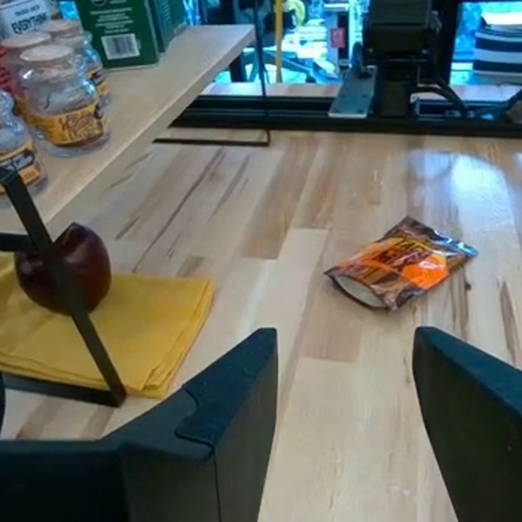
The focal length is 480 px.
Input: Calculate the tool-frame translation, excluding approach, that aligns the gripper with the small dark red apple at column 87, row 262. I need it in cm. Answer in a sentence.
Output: Move the gripper 17.1 centimeters left and 6.4 centimeters down.
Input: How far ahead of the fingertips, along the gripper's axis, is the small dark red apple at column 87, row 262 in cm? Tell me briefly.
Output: Around 25.6 centimeters to go.
